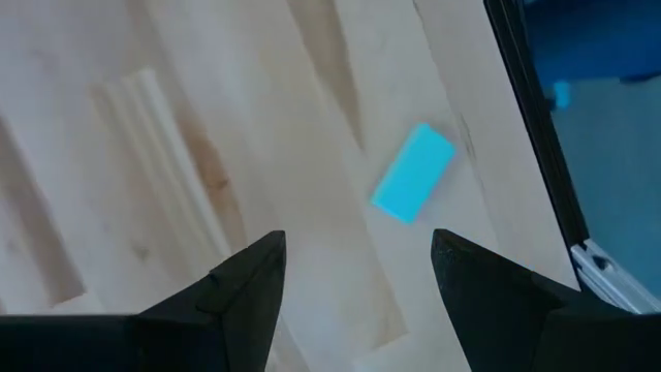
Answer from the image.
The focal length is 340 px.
| the teal bar block near (413, 172) z distance from camera | 0.220 meters |
| the surface at (84, 221) distance from viewpoint | 0.201 meters |
| distance the surface at (84, 221) to the teal bar block near (413, 172) | 0.207 meters |
| the surface at (406, 129) → the surface at (183, 27) length | 0.158 meters |
| the surface at (612, 110) z distance from camera | 0.260 meters |
